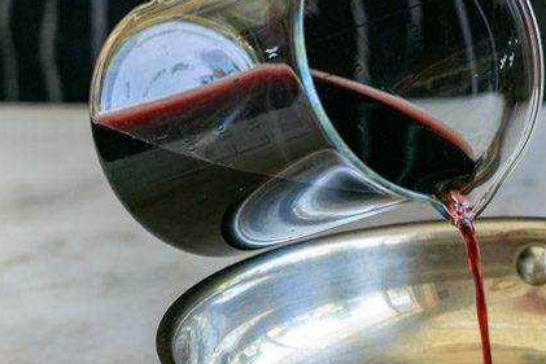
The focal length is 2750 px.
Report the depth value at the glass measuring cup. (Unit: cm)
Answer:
84.9
